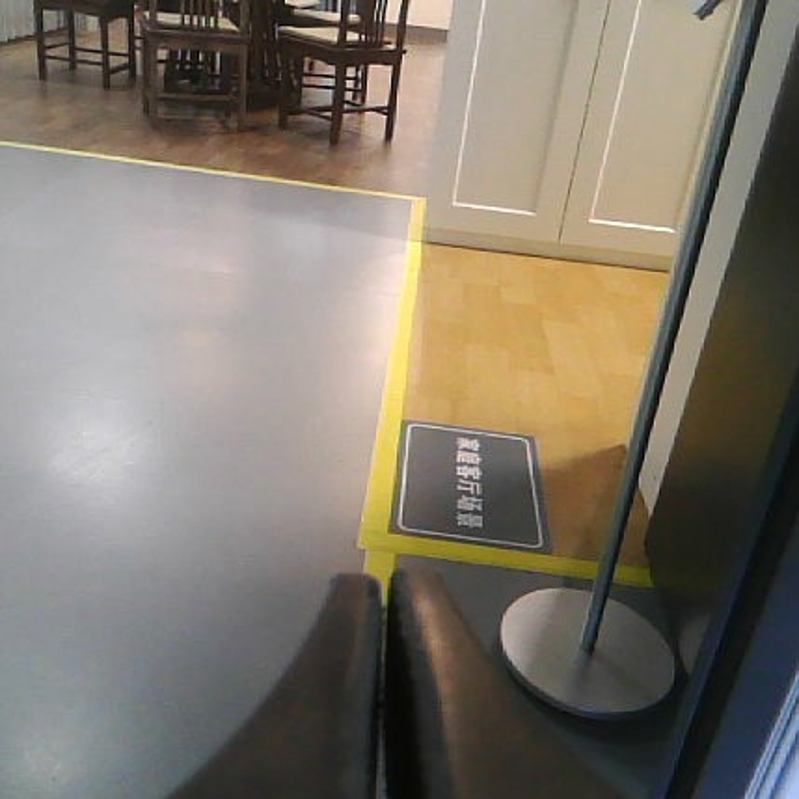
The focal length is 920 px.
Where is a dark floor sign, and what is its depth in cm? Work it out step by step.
Location: (470, 488)
Edges: (398, 476), (540, 494)
Span in the image = sqrt((540 - 398)^2 + (494 - 476)^2) = 143 px
Physical span ≈ 29.2 cm
Depth = focal length * physical span / span in the image = 920 * 29.2 / 143 = 187.9 cm
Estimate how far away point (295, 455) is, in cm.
192.5
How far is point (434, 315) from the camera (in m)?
2.699
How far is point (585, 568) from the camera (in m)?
1.664
